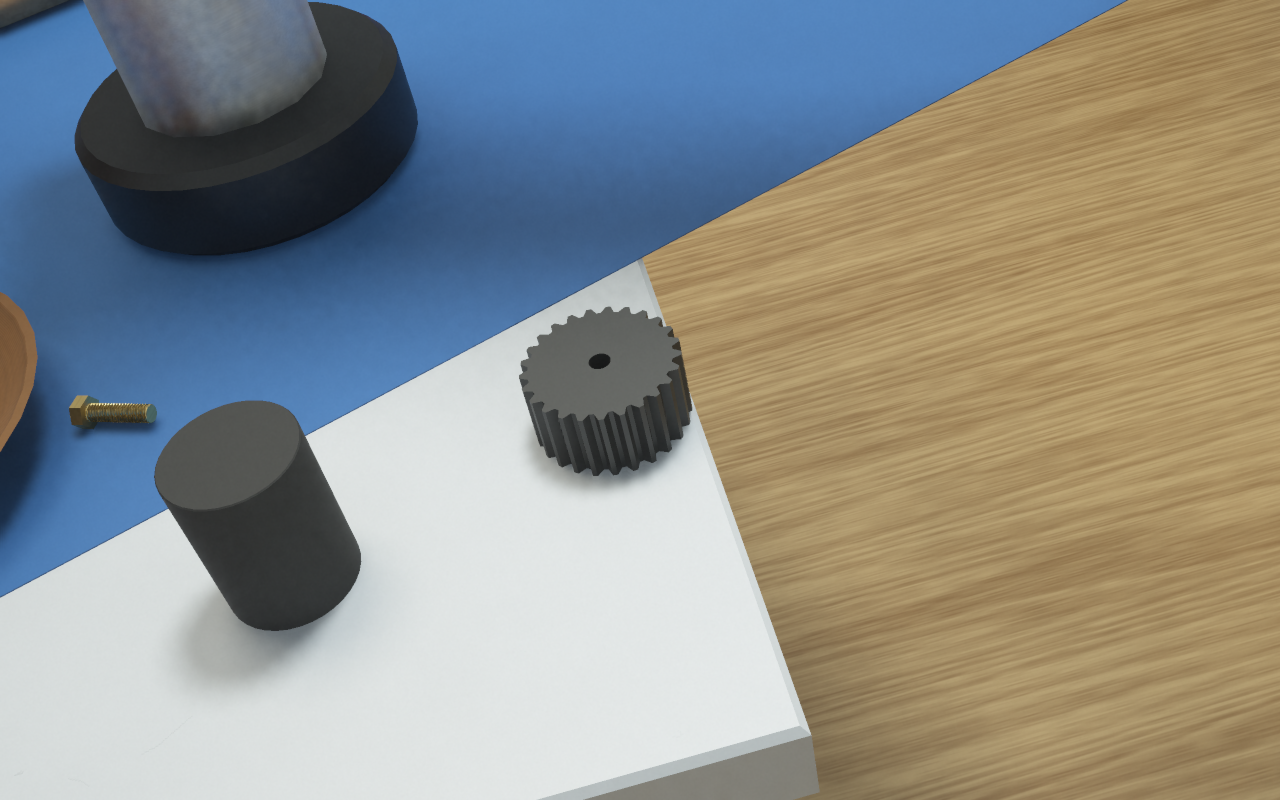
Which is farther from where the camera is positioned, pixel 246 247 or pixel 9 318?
pixel 246 247

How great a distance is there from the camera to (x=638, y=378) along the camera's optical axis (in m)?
0.36

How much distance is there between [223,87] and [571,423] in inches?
7.42

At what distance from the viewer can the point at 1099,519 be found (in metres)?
1.14

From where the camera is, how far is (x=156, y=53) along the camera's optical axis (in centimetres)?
44.4

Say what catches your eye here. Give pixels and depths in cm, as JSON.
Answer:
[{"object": "bolt", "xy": [97, 412], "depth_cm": 41.5}]

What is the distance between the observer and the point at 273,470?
32.3 cm

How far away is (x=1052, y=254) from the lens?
1379 millimetres

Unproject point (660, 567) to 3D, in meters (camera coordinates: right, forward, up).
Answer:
(0.005, 0.345, -0.043)

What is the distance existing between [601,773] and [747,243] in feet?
3.94

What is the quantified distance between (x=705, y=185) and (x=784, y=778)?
213 millimetres

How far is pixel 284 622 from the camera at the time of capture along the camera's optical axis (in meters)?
0.35

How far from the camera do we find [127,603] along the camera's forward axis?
1.203 feet

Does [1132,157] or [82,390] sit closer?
[82,390]

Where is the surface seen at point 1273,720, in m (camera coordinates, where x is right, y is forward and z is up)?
(0.459, 0.984, -0.232)

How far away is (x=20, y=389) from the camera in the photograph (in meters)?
0.40

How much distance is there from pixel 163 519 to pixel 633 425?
0.14m

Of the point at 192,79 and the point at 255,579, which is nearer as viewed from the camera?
the point at 255,579
